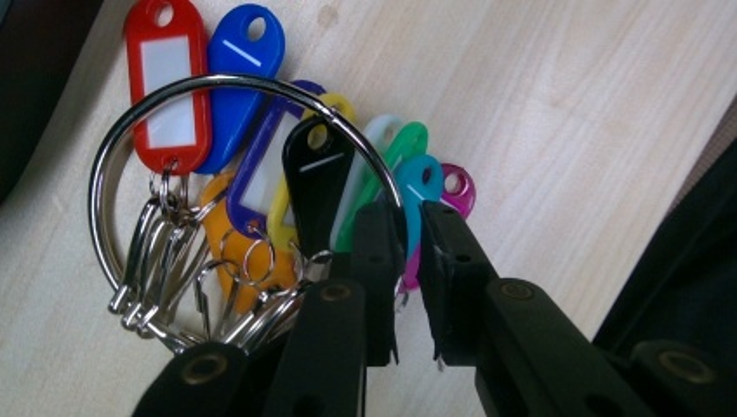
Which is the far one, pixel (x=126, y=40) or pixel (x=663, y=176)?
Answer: pixel (x=663, y=176)
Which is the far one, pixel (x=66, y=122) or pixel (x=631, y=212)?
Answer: pixel (x=631, y=212)
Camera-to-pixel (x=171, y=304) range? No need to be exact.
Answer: 12 centimetres
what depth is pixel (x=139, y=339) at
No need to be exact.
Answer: 12 centimetres
